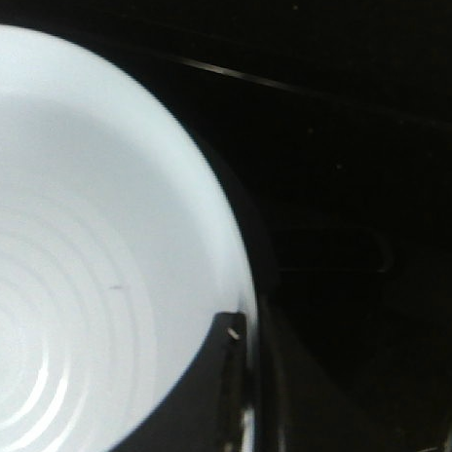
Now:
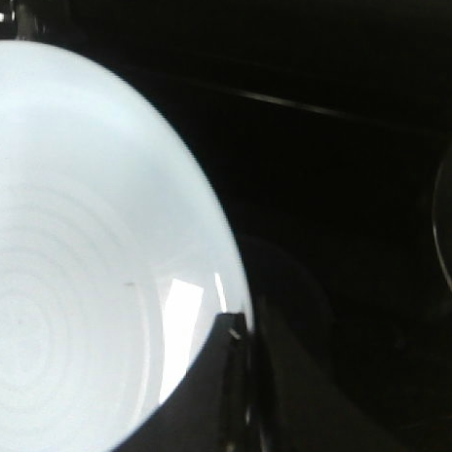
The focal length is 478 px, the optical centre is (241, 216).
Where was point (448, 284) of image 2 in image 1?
out of view
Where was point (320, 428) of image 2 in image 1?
on the gripper
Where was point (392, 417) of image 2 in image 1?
out of view
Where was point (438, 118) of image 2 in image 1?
[444, 304]
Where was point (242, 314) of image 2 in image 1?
on the gripper
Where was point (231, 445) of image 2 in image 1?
on the gripper
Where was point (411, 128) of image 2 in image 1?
[390, 321]
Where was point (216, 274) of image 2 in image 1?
moved
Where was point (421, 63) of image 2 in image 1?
[411, 180]
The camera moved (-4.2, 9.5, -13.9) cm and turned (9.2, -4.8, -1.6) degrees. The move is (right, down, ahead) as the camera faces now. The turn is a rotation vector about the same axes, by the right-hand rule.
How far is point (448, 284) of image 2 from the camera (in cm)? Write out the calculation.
Match in image 1: out of view, so can't triangulate
Estimated depth ~ 23.1 cm
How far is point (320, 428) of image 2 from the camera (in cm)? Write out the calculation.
Match in image 1: it moves with the camera, so can't triangulate
Estimated depth ~ 6.8 cm
